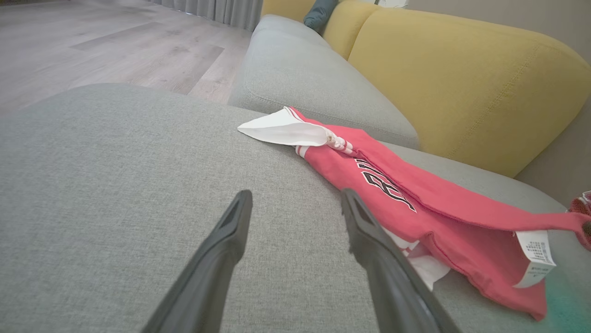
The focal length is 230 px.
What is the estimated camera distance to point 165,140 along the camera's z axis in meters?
0.245

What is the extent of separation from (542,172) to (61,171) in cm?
105.3

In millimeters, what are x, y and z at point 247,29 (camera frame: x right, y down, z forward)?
(-684, -2095, 3171)

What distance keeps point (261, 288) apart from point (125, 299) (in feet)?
0.266

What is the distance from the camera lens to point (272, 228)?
0.629 feet

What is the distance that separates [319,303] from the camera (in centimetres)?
15.8

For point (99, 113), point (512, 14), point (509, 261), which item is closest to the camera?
point (509, 261)

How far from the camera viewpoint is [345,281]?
0.175 m

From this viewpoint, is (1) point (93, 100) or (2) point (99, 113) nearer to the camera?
(2) point (99, 113)

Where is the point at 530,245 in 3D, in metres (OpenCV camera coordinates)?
(0.219, 0.065, 0.199)

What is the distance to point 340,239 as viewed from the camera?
20.2 cm

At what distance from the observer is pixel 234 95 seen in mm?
587

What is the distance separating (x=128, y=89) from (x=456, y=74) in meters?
0.801

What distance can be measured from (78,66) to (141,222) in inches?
56.14

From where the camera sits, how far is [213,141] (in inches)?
10.49

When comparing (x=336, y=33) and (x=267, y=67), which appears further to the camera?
(x=336, y=33)

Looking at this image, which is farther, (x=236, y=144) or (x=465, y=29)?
(x=465, y=29)

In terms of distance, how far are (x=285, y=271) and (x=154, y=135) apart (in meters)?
0.207

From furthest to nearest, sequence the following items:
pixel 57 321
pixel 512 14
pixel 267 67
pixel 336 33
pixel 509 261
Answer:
pixel 336 33 > pixel 512 14 > pixel 267 67 > pixel 509 261 > pixel 57 321

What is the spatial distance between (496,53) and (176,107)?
748 millimetres

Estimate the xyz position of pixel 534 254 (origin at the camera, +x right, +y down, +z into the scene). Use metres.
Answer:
(0.218, 0.071, 0.194)

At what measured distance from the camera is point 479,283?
0.187 metres

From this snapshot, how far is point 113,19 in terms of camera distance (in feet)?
5.921
